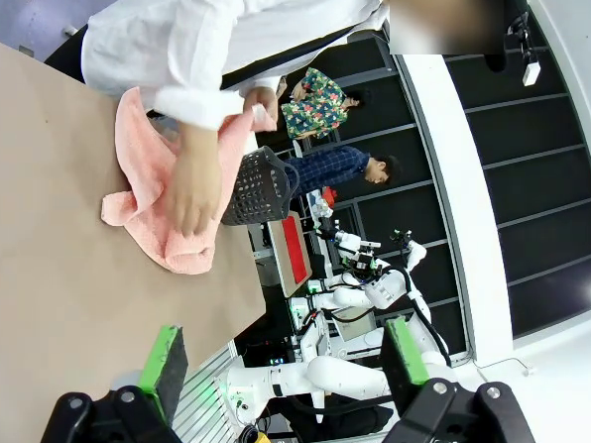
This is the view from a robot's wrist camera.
Q1. i need the depth for the towel seen at x=154, y=176
In m, please.
A1. About 0.71 metres.

Q2. Which is closest to the camera between the surface at x=458, y=180 and the surface at x=191, y=161?
A2. The surface at x=191, y=161 is the nearer one.

Q3. please estimate depth for the surface at x=371, y=63
In m, please.
A3. Its depth is about 4.72 metres.

Q4. From the camera, how far is the surface at x=444, y=269 in m?
A4. Its depth is about 4.60 metres.

Q5. Relative to the camera, is the surface at x=116, y=152 nearer than the surface at x=484, y=122? (yes/no)
A5. Yes.

Q6. How far off is the surface at x=559, y=22 from whoever took this picture in m?
A6. That's 3.43 metres.

